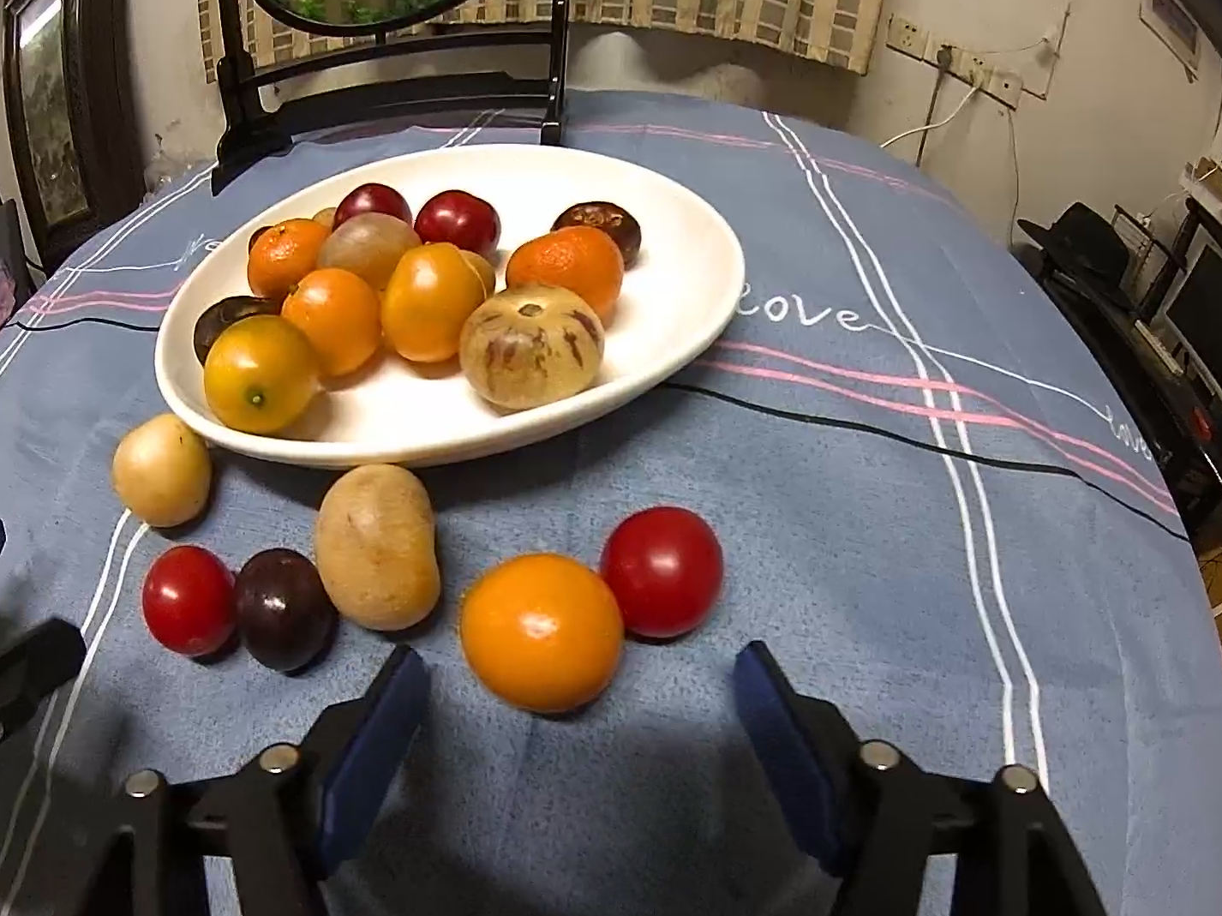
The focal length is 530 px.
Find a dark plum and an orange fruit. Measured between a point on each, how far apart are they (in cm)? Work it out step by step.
Dark plum: at (285, 609), depth ≈ 11.2 cm
Orange fruit: at (542, 633), depth ≈ 10.2 cm
Offset in the image plane ≈ 6.4 cm
Depth offset = 11.2 - 10.2 = 1.0 cm
Distance = sqrt(offset in the image plane^2 + depth offset^2) = sqrt(6.4^2 + 1.0^2) = 6.5 cm
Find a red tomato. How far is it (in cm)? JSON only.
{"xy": [188, 601], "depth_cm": 11.0}
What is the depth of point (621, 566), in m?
0.121
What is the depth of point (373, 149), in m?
0.358
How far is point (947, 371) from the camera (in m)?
0.194
